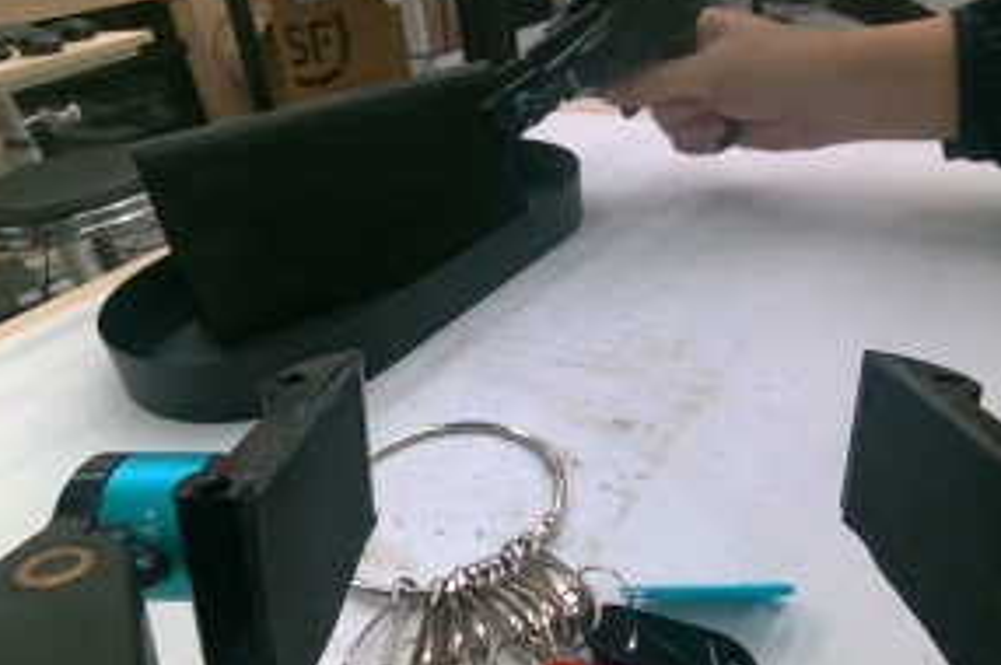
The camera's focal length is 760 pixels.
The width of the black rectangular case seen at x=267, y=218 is 0.106 m.
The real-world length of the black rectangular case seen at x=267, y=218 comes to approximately 0.192 m.
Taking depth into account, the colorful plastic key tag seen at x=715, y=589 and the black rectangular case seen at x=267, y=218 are 0.303 m apart.
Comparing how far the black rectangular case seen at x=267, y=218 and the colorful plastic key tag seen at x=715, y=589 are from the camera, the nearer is the colorful plastic key tag.
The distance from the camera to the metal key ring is 0.245 m.
